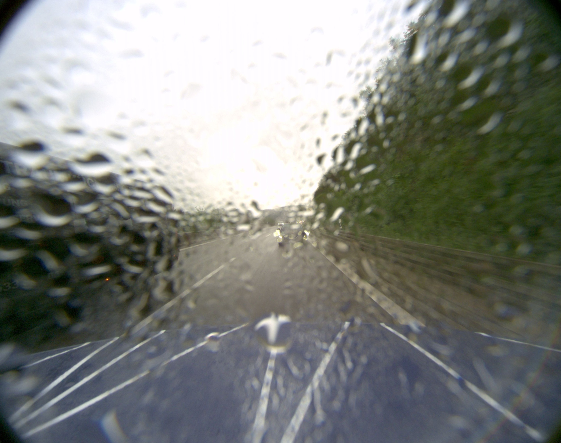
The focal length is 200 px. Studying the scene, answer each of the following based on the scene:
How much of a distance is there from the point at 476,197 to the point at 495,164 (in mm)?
1948

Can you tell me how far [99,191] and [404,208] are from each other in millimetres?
10981

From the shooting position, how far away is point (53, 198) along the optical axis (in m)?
2.74

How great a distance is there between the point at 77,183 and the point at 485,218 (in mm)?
8809

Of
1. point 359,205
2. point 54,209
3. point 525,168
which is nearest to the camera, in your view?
point 54,209

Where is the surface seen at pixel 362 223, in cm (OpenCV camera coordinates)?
(417, -2, 1017)

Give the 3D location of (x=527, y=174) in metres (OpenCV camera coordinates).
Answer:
(5.90, -1.18, 4.71)

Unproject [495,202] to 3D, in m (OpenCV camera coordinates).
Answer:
(5.18, -0.52, 4.78)

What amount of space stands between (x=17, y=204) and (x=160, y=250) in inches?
101

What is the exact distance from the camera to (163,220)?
5176 millimetres

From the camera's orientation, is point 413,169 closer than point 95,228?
No

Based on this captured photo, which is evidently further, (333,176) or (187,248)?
(333,176)

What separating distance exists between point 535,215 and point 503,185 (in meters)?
1.89

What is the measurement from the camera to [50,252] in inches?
103

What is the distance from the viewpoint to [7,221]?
2.24 m

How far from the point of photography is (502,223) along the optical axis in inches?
183

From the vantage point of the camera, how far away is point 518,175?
434 cm

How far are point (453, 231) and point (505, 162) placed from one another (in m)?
2.28

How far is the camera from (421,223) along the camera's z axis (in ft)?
25.6

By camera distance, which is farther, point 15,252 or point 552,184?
point 552,184

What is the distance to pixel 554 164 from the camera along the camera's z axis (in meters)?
3.71

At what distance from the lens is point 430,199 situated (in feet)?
23.8

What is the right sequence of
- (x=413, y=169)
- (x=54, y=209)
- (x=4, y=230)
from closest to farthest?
(x=4, y=230) → (x=54, y=209) → (x=413, y=169)
